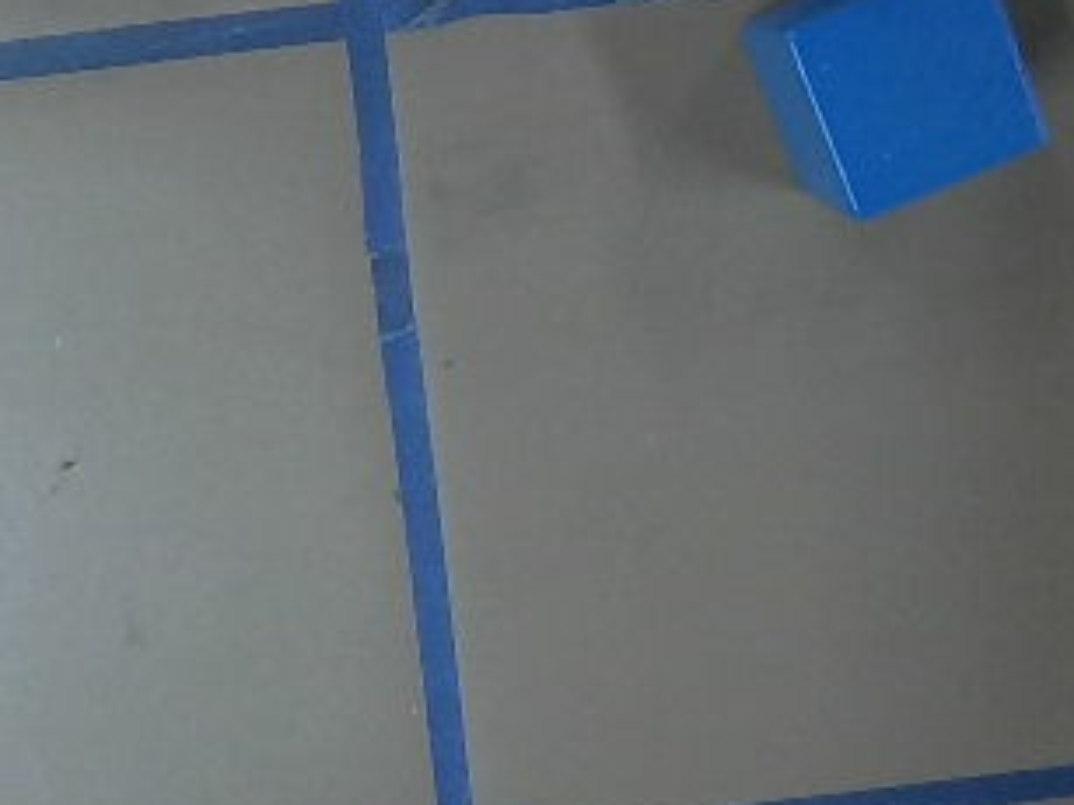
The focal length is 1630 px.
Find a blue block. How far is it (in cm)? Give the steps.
Location: (897, 85)
Edges: (783, 128), (1013, 36)
Size in the image = √((1013 - 783)² + (128 - 36)²) = 248 px
Actual size ≈ 5.8 cm
Distance from the camera = focal length · actual size / size in the image = 1630 · 5.8 / 248 = 38.1 cm
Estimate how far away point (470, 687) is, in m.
0.46
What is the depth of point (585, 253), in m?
0.43
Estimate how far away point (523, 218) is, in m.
0.43
